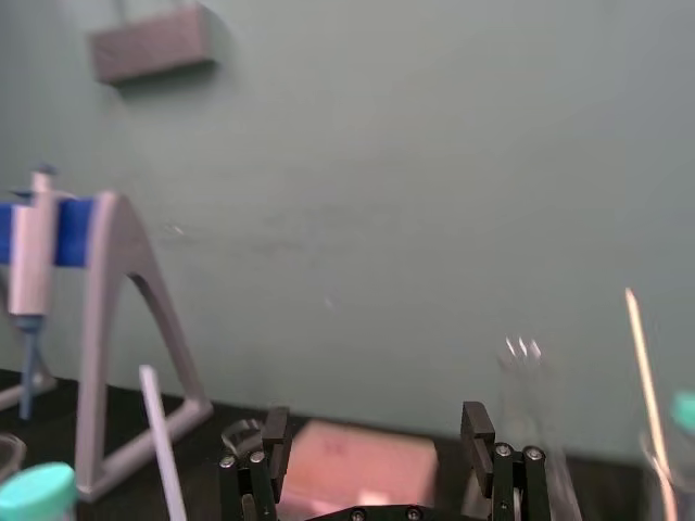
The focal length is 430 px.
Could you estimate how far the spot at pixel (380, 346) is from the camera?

743 mm.

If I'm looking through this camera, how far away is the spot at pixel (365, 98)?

664 mm.

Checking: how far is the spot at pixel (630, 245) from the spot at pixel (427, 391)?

380 mm.

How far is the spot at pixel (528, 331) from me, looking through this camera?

650 mm.

